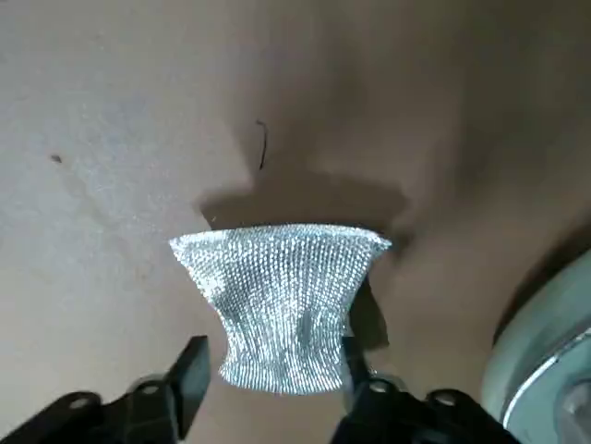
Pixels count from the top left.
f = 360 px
* **the silver sponge at pixel x=287, y=306 relative offset (hand frame) (inches):** 0.2 right, 0.6 up and 0.4 forward
* **the pot at pixel x=554, y=362 sideways distance from gripper (inches):** 4.3 right
